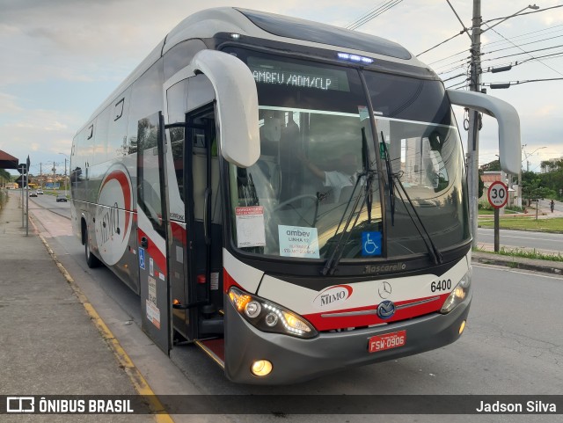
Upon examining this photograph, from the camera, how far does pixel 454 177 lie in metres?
4.39

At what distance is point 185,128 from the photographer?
4418mm

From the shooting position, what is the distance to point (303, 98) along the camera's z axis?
3.78m

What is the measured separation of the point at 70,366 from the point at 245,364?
2293mm

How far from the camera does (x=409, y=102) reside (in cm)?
427

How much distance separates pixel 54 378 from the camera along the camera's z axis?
442cm

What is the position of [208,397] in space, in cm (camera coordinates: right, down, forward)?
(-66, 169, 424)

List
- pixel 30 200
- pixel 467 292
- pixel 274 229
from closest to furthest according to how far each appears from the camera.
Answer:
pixel 274 229 < pixel 467 292 < pixel 30 200

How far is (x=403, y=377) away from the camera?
4617mm

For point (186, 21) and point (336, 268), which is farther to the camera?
point (186, 21)

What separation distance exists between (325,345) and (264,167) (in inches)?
56.1

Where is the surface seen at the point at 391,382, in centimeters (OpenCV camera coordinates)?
(106, 166, 450)

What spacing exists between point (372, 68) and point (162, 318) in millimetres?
3006

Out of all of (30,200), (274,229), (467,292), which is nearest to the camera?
(274,229)

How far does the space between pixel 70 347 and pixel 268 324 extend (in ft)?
9.84

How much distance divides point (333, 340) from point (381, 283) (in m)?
0.61

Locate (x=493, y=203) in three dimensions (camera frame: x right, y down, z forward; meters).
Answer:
(6.00, -0.22, 13.15)

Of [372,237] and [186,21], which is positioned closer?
[372,237]

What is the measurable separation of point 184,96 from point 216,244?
4.86 feet

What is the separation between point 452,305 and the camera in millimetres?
4195

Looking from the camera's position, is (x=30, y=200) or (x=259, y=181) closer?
(x=259, y=181)

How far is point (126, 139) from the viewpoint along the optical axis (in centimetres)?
688

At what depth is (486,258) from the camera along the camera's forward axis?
41.3 feet
